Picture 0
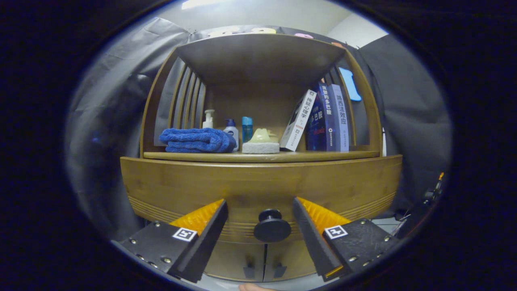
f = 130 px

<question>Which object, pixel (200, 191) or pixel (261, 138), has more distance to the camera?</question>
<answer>Of pixel (200, 191) and pixel (261, 138), the one farther from the camera is pixel (261, 138).</answer>
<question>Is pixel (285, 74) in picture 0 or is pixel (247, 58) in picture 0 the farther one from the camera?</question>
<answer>Between pixel (285, 74) in picture 0 and pixel (247, 58) in picture 0, the greater distance from the camera belongs to pixel (285, 74) in picture 0.</answer>
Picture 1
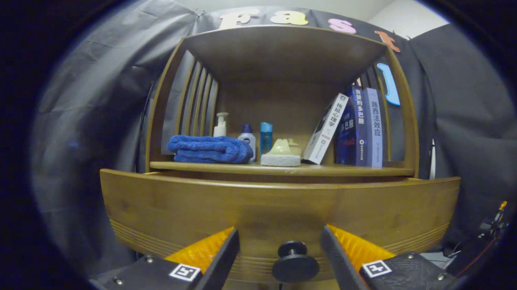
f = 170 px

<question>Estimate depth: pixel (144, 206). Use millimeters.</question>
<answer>Measured from the camera, pixel (144, 206) is 161 millimeters away.</answer>
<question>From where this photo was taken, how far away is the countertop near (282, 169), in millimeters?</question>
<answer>The camera sees the countertop near (282, 169) at a depth of 266 millimeters.</answer>
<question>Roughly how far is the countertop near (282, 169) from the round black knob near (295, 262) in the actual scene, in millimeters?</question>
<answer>Taking depth into account, the countertop near (282, 169) and the round black knob near (295, 262) are 176 millimeters apart.</answer>
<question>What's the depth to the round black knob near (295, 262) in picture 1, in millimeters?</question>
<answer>The depth of the round black knob near (295, 262) in picture 1 is 102 millimeters.</answer>
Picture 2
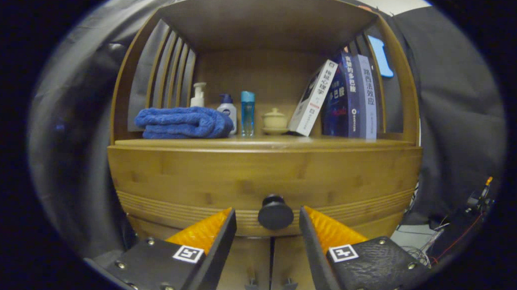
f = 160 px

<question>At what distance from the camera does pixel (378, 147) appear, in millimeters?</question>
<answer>The camera depth at pixel (378, 147) is 204 millimeters.</answer>
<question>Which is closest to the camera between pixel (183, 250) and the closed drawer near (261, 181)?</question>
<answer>When pixel (183, 250) and the closed drawer near (261, 181) are compared by distance to the camera, the closer is pixel (183, 250).</answer>
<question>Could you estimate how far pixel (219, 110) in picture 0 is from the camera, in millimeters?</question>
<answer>The z-distance from the camera to pixel (219, 110) in picture 0 is 570 millimeters.</answer>
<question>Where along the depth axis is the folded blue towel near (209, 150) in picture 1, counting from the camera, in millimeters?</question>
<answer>From the lens, the folded blue towel near (209, 150) in picture 1 is about 338 millimeters away.</answer>
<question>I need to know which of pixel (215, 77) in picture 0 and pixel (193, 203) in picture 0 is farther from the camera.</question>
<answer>Of the pair pixel (215, 77) in picture 0 and pixel (193, 203) in picture 0, the one farther out is pixel (215, 77) in picture 0.</answer>
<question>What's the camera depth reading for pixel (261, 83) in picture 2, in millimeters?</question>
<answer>Relative to the camera, pixel (261, 83) in picture 2 sits at a depth of 550 millimeters.</answer>
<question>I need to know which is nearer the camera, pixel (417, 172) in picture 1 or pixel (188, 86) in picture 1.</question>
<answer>Of pixel (417, 172) in picture 1 and pixel (188, 86) in picture 1, the lower depth value goes to pixel (417, 172) in picture 1.</answer>
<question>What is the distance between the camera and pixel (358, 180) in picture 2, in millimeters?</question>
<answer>The range from the camera to pixel (358, 180) in picture 2 is 200 millimeters.</answer>
